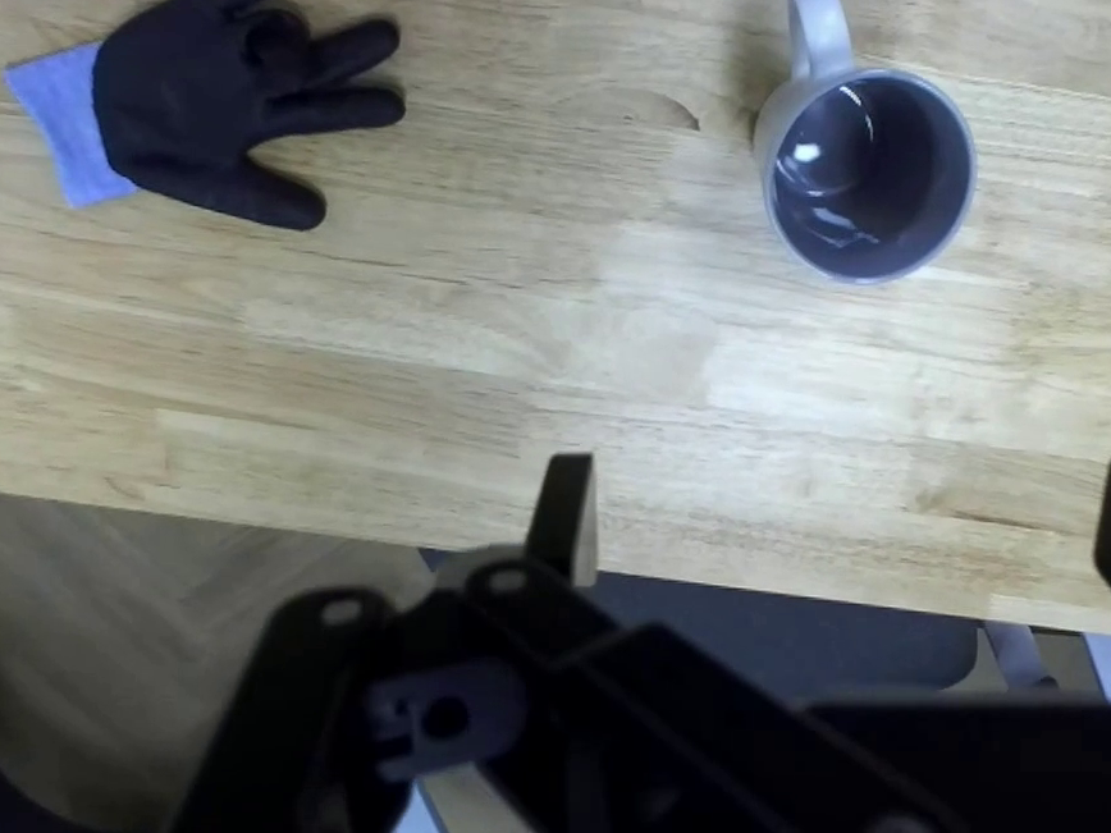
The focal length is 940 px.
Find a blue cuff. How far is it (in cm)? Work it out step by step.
Location: (72, 120)
Opposite edges: (51, 56), (90, 204)
Span in pixels = √((90 - 51)² + (204 - 56)²) = 153 px
True span ≈ 7.3 cm
Depth = focal length × true span / span in pixels = 940 × 7.3 / 153 = 44.8 cm
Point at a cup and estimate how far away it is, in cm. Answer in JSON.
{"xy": [876, 188], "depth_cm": 47.5}
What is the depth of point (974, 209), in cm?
50.6
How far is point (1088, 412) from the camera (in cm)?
55.5
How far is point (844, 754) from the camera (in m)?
0.078
